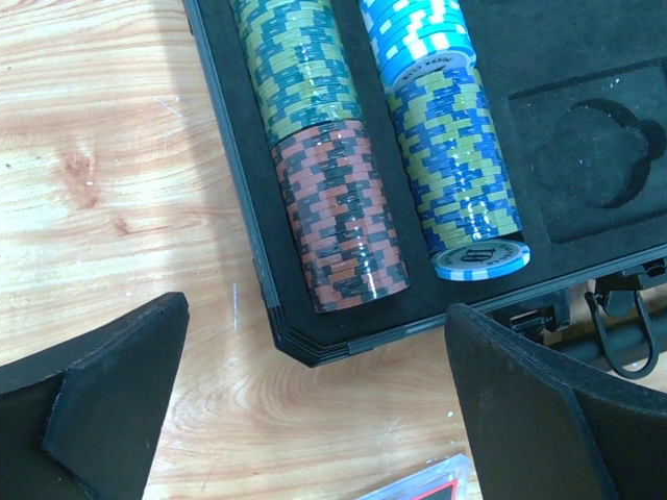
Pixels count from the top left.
Check whether the distance from the camera to the point at <200, 468> exceeds 28 cm. (yes/no)
no

Do you think the point at <200, 88> or the point at <621, 425> is closer to the camera? Tell me briefly.
Should be the point at <621, 425>.

Which object lies further away from the lens, the point at <545, 448> or the point at <450, 35>? Tell me briefly.
The point at <450, 35> is farther.

What depth does the camera see the point at <502, 74> at? A rough figure will do. Tell me briefly.
Looks like 19 cm.

Can you tell how far the point at <129, 283> is from the camera? A rough figure will do. Tell me briefly.
Roughly 21 cm.

Checking: how far is the point at <545, 448> from the point at <502, 74>? A rough figure will do. Tell me briefly.
16 cm

Find the distance between the point at <621, 425> and the point at <200, 88>. A rough figure will do. Tell me briefly.
Looks like 22 cm.

